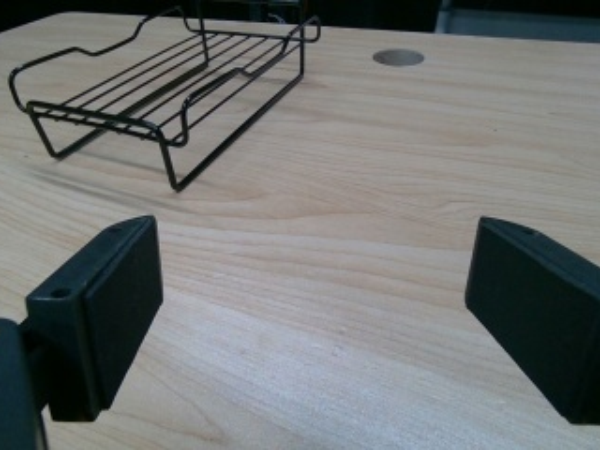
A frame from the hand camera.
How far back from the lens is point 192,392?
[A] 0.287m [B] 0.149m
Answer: B
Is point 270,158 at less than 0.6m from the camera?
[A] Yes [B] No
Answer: A
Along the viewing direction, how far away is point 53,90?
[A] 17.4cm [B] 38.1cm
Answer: B
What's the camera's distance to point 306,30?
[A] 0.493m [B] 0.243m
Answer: A
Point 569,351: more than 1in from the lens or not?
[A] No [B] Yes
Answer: B
